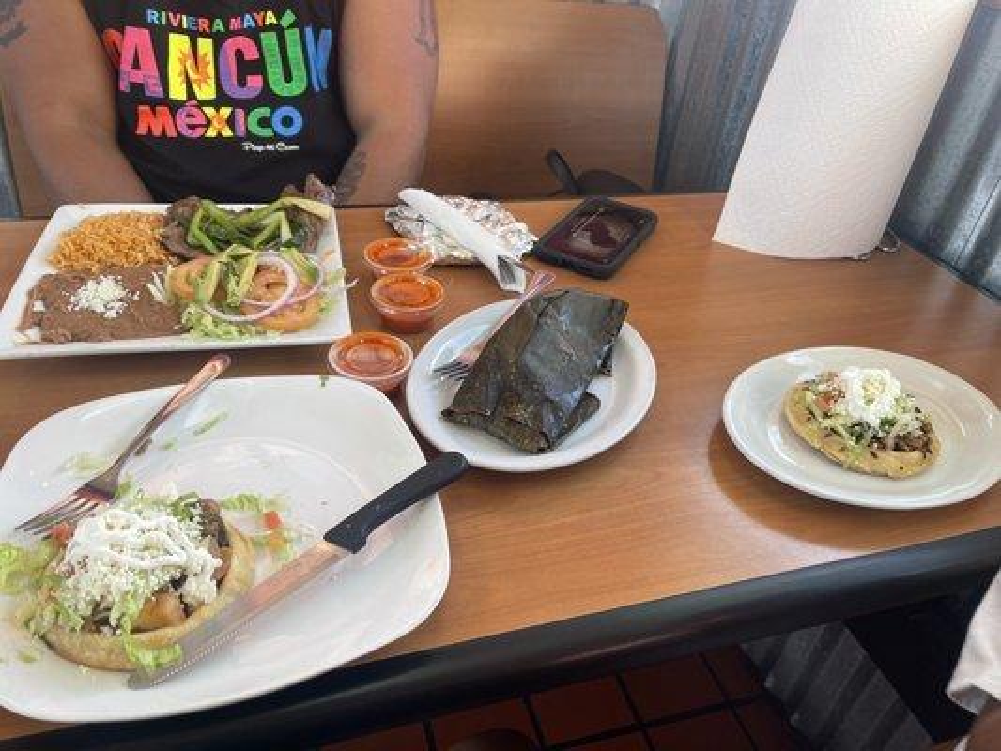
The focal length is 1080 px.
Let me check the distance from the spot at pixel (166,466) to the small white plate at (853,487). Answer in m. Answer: 0.434 metres
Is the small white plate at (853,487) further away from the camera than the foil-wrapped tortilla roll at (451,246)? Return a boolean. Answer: false
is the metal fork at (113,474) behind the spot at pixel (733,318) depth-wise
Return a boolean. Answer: false
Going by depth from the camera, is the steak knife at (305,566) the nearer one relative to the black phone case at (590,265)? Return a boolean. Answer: true
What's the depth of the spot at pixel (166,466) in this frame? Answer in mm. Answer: 674 millimetres
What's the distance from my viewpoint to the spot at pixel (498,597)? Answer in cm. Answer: 60.5 centimetres
